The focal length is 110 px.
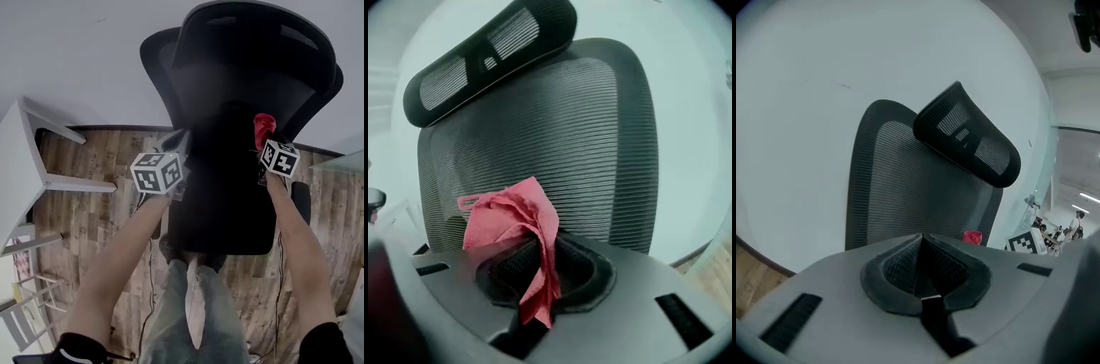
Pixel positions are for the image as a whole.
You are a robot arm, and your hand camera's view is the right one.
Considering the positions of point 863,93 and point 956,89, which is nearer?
point 956,89

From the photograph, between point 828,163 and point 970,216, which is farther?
point 970,216

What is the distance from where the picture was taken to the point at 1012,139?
0.47 m

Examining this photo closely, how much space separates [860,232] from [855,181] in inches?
3.59

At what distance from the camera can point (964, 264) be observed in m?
0.06

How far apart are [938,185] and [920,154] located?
3.37 inches

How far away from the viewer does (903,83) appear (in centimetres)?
25.4

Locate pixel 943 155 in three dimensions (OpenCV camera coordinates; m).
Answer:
(0.059, -0.063, 0.243)

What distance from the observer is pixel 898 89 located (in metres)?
0.26

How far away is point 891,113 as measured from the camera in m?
0.20

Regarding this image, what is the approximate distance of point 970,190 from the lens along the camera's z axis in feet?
1.00

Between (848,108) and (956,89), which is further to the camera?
(848,108)

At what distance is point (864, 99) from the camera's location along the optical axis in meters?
0.24

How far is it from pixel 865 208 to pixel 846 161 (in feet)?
0.53

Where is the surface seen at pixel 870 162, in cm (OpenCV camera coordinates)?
(-8.8, -3.6, 19.0)

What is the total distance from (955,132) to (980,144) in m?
0.10

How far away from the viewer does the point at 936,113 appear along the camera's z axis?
0.16 m
